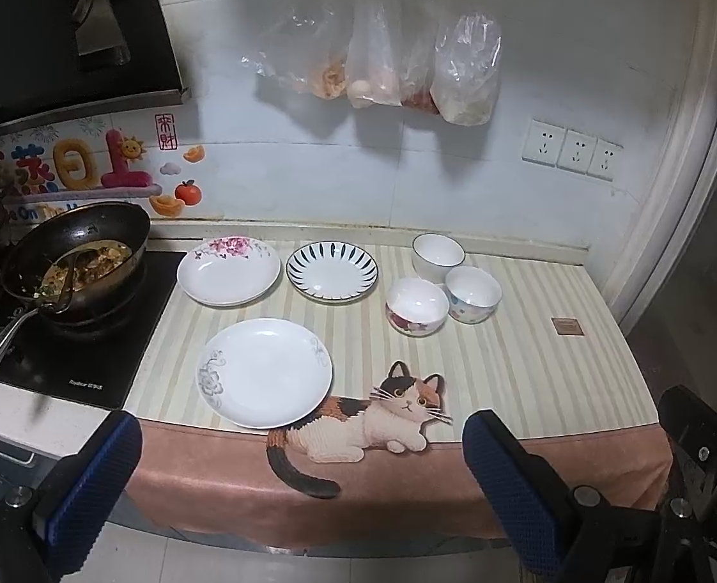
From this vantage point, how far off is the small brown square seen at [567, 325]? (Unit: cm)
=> 80.3 centimetres
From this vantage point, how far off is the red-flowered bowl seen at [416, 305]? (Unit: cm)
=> 74.1 centimetres
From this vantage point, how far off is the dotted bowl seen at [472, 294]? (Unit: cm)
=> 77.7 centimetres
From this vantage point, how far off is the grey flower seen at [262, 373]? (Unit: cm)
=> 63.2 centimetres
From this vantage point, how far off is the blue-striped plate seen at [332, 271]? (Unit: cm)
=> 84.4 centimetres
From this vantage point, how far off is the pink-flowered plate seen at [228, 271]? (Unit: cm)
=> 81.4 centimetres
